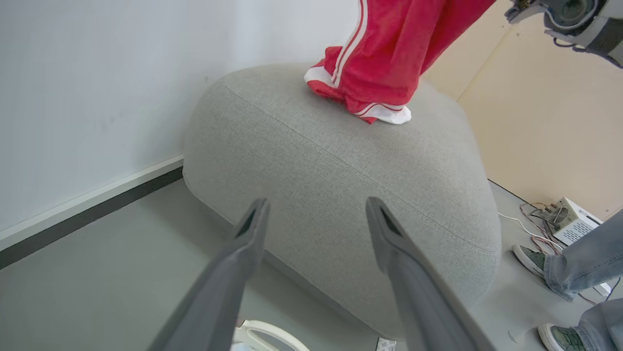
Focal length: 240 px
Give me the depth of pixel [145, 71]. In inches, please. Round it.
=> 15 inches.
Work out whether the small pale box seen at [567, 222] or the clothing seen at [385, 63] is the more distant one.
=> The small pale box.
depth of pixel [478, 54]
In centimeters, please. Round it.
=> 118 centimeters.
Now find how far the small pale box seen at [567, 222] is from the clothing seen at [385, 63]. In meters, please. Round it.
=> 1.50 meters.
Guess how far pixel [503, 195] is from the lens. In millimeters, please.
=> 1364 millimeters.
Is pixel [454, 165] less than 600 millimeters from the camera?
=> Yep.
